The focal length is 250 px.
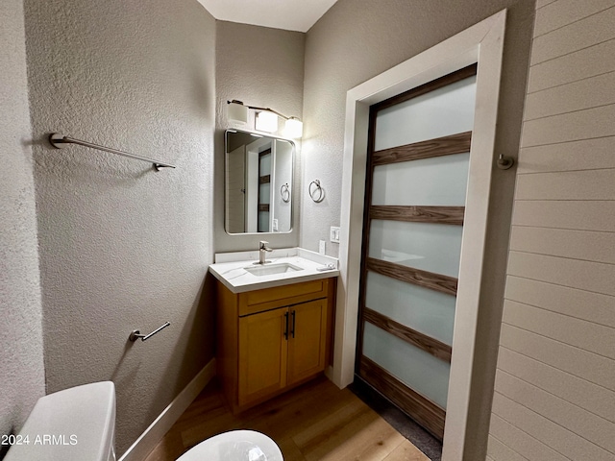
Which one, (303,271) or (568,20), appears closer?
(568,20)

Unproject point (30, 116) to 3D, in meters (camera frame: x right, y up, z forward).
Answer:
(-0.86, 0.35, 0.78)

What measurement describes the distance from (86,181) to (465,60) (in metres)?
1.67

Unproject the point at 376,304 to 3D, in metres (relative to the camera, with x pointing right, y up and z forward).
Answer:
(0.48, -0.52, 1.74)

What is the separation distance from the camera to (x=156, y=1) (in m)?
1.23

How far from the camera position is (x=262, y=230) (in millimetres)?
2131

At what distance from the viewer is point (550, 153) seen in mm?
864

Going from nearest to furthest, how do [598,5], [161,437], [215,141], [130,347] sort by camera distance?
1. [598,5]
2. [130,347]
3. [161,437]
4. [215,141]

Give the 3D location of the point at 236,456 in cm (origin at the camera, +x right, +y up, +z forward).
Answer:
(-24, -77, 85)

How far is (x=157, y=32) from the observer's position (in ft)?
4.05

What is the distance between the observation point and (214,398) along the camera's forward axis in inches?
67.9

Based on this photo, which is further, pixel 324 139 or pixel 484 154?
pixel 324 139

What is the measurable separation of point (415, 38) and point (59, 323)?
6.48 ft

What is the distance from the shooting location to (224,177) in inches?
74.7

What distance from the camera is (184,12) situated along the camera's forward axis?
1431mm

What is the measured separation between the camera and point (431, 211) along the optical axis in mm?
1376

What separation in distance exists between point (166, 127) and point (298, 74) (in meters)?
1.25

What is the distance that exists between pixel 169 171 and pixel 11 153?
26.9 inches

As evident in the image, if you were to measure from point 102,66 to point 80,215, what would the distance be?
591 mm

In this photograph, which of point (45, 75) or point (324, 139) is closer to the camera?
point (45, 75)

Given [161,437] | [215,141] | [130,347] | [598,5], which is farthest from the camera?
[215,141]

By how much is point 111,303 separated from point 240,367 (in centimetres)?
79

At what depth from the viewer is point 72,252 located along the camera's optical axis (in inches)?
36.2
